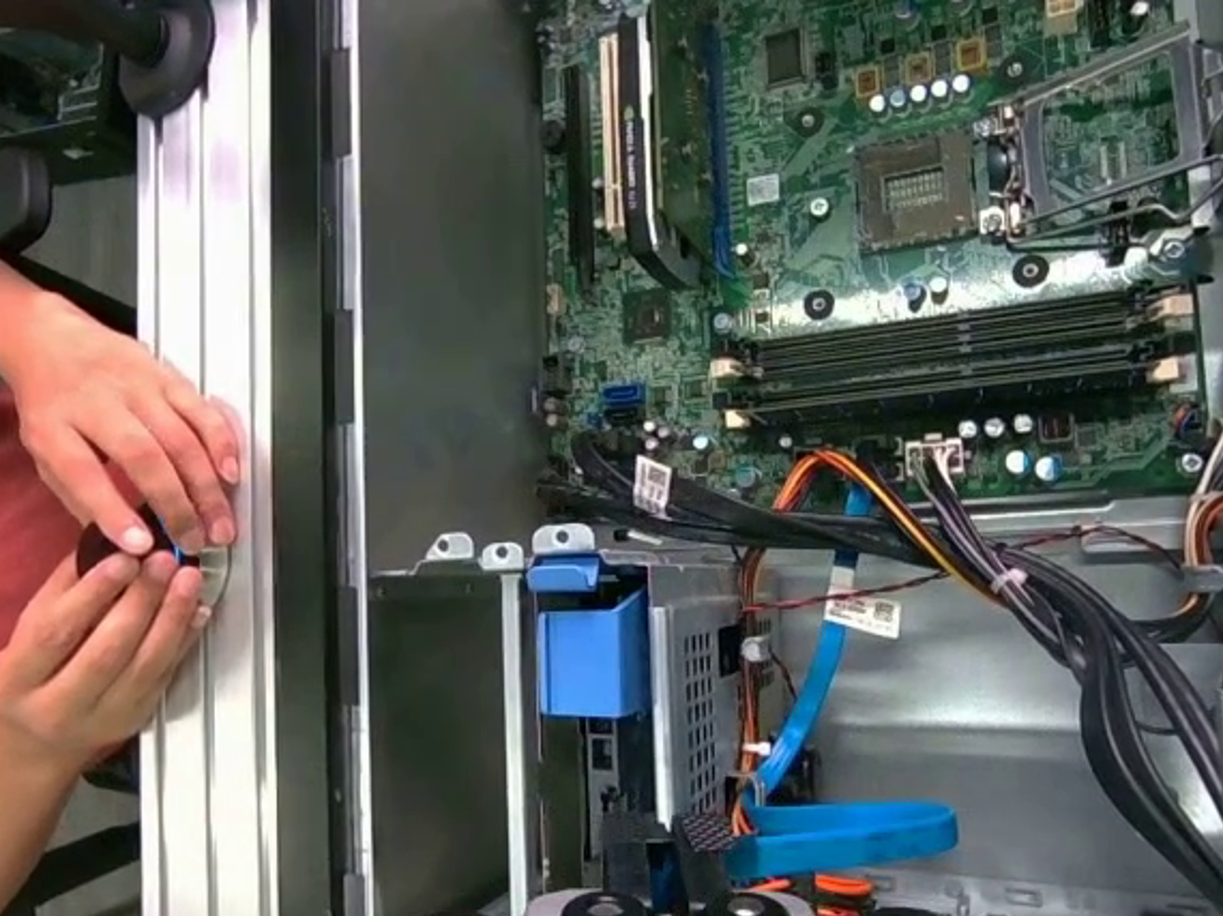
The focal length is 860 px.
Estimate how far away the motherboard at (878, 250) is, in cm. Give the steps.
Real span ≈ 24.5 cm
Endpoints: (548, 250), (1189, 250)
Span in pixels = 1189 − 548 = 641 px
Depth = focal length × real span / span in pixels = 860 × 24.5 / 641 = 32.9 cm
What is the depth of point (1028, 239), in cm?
29.8
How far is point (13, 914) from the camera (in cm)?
63.1
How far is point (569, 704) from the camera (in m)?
0.213
